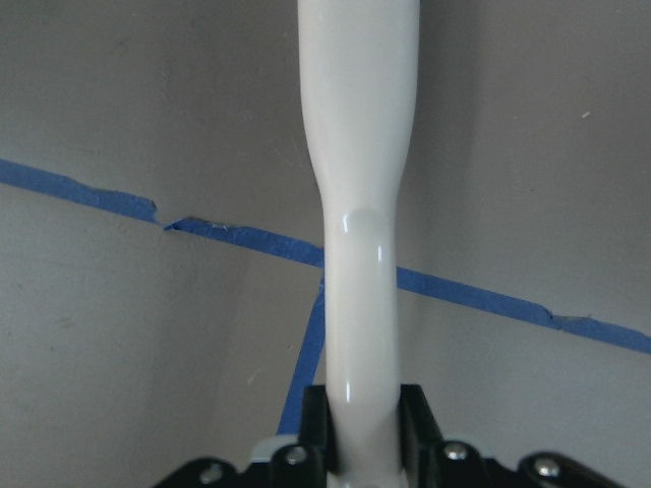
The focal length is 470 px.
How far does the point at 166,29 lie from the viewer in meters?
0.198

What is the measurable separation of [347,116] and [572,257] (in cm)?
14.0

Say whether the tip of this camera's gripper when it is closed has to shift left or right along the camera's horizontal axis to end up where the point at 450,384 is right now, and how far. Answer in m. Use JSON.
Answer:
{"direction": "right", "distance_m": 0.046}

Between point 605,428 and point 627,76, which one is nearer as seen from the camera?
point 627,76

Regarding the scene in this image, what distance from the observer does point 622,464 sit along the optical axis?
23.8 centimetres

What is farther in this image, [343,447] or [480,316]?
[480,316]

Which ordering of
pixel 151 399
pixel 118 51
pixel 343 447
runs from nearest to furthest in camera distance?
pixel 343 447 → pixel 118 51 → pixel 151 399

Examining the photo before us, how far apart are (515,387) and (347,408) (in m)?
0.126

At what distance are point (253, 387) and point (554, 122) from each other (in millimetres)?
185

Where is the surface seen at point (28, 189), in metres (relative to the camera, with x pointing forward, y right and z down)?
(0.203, -0.131, -0.022)

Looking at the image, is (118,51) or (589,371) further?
(589,371)

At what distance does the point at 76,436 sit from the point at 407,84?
8.40 inches

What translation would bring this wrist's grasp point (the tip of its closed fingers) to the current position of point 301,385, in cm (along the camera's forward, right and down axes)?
(6.2, -2.5, 0.9)

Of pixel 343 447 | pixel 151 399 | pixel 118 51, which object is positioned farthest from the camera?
pixel 151 399

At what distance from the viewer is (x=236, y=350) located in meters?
0.218

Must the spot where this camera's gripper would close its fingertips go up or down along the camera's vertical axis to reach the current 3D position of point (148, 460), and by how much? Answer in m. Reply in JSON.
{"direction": "down", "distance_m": 0.044}

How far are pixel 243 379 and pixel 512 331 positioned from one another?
0.130 metres

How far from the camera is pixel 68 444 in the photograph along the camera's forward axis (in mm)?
220

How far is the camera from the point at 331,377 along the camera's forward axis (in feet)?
0.469

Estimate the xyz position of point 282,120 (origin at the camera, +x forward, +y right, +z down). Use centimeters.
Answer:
(20.6, -2.2, -5.3)

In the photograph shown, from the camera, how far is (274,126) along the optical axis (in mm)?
206

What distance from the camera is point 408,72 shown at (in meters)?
0.153

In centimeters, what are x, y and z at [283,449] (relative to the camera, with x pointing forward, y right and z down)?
(11.5, -1.2, 5.1)

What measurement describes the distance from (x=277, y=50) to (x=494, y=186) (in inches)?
4.50

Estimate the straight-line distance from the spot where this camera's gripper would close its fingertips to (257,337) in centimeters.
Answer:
7.5

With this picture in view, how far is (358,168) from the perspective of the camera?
0.146 m

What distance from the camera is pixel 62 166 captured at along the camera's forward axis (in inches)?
7.99
